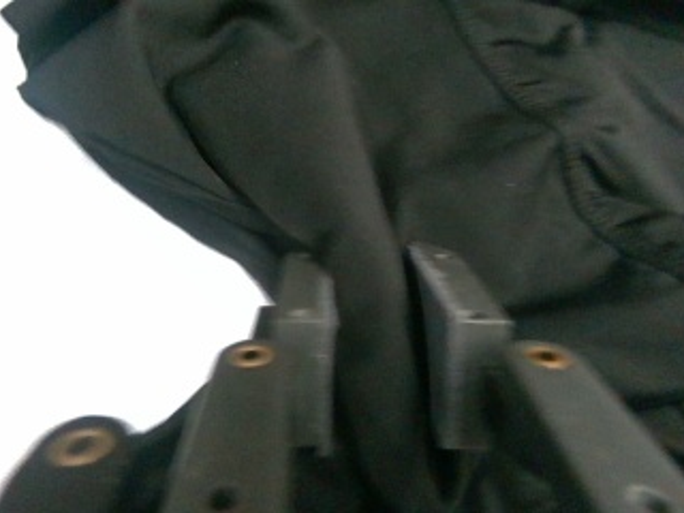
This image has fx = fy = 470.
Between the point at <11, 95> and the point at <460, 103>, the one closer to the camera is the point at <11, 95>.
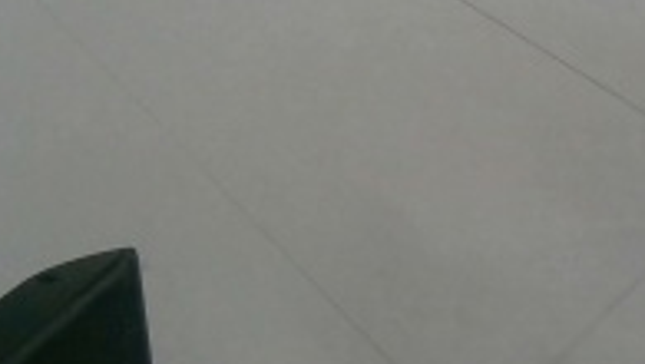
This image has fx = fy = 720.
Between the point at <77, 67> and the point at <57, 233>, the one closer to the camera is the point at <57, 233>.
